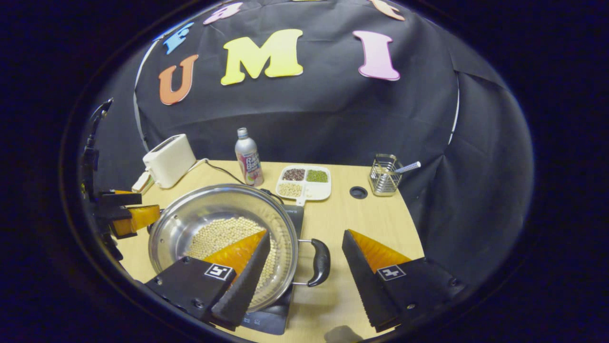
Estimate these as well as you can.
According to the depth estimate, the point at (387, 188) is 381 millimetres from the camera.
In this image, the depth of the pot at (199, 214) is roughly 256 millimetres.
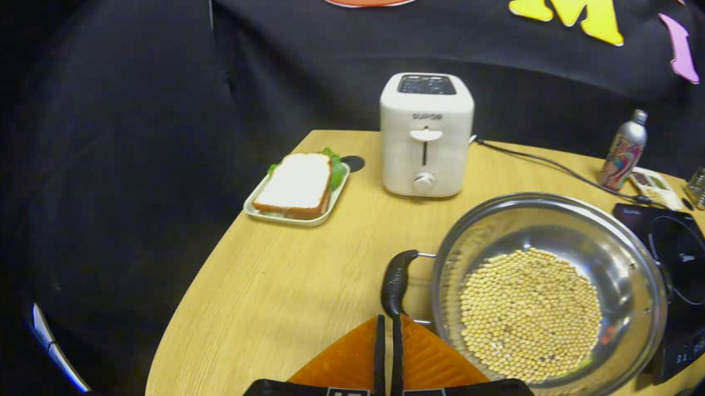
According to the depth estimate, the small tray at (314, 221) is 342 millimetres from the camera.
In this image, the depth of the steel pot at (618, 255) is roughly 183 millimetres.
